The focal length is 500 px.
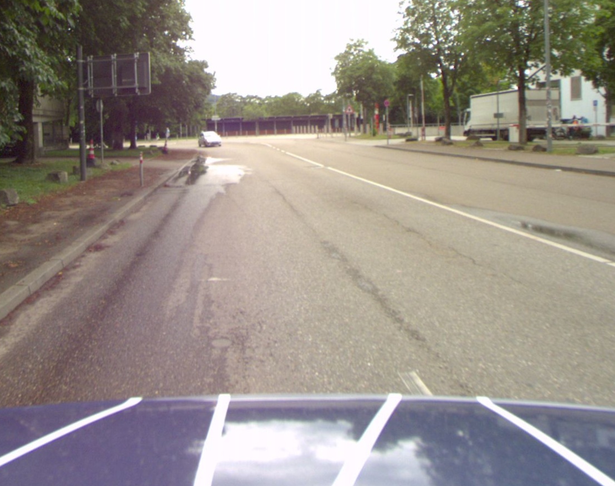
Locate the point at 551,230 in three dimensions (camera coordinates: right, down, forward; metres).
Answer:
(3.60, -0.27, 8.48)

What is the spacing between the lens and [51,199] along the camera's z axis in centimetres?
1143

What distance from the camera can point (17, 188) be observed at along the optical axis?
12.3m

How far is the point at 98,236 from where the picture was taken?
7609 mm

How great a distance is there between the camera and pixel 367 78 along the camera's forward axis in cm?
4600

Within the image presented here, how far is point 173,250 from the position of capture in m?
7.28

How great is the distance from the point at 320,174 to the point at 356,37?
40.8m

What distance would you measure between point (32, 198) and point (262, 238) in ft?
21.1

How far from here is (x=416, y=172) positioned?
1771 cm

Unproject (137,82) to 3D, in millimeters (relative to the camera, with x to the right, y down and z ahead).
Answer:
(-5239, -4811, 14244)

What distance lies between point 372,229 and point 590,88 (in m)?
42.1

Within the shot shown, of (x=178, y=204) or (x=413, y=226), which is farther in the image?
(x=178, y=204)

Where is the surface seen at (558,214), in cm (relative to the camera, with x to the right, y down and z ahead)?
(432, -61, 984)

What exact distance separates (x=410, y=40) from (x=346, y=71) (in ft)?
53.5

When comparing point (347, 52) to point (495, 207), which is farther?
point (347, 52)

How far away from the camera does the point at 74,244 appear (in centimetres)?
717

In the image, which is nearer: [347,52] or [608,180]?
[608,180]

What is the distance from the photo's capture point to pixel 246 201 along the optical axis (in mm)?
11916

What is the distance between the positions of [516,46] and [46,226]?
73.3 ft

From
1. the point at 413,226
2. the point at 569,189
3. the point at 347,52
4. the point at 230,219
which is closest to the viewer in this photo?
the point at 413,226

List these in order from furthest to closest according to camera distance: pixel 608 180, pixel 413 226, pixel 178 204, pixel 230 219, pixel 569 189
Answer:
pixel 608 180 > pixel 569 189 > pixel 178 204 > pixel 230 219 > pixel 413 226

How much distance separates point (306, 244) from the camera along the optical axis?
761 centimetres

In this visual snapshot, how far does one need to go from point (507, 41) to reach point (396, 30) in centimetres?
805
